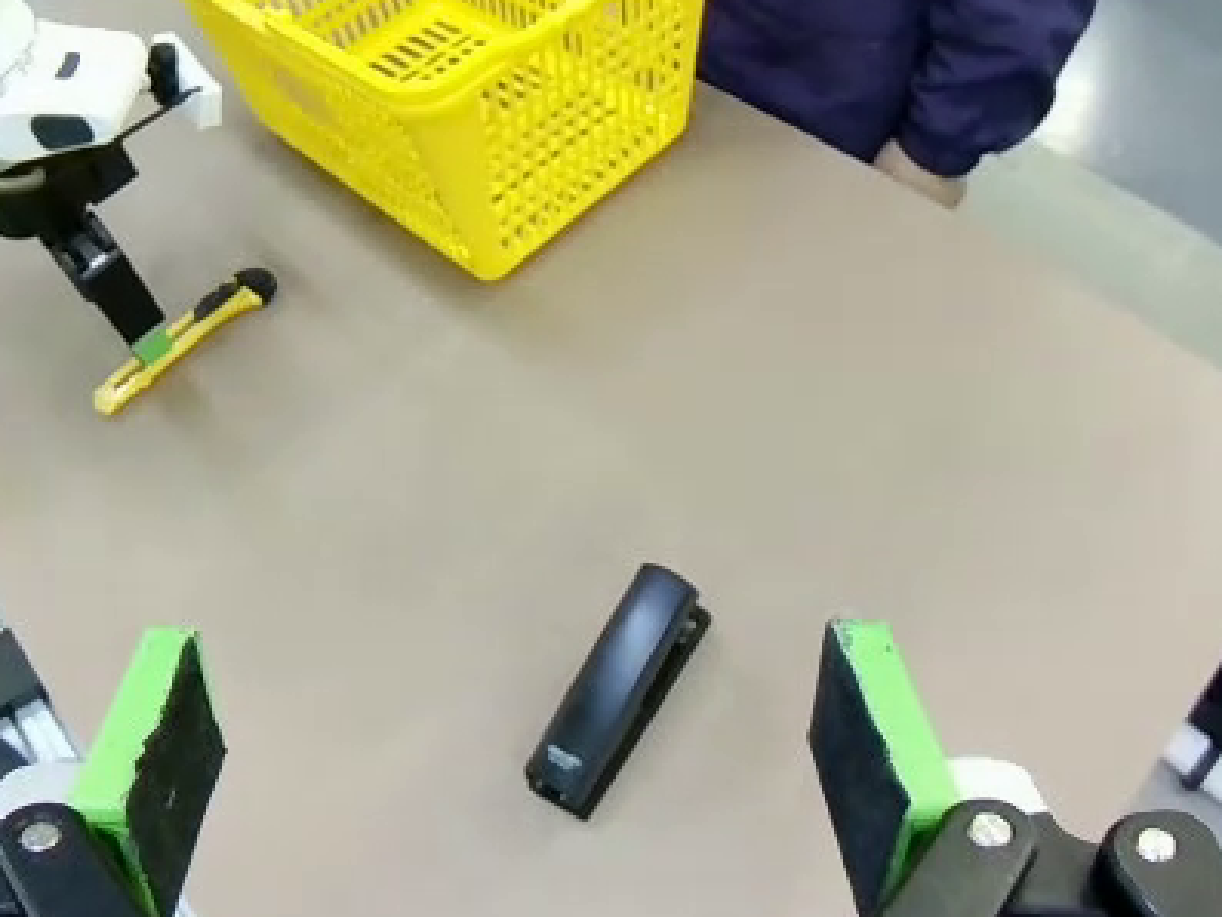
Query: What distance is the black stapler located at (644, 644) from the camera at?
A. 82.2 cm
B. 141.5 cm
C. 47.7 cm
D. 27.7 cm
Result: C. 47.7 cm
